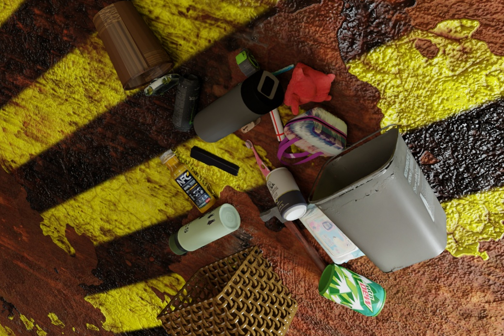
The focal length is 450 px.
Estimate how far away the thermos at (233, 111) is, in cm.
97.3
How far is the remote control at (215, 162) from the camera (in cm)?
114.4
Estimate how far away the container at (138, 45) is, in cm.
103.7
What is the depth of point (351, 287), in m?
1.035
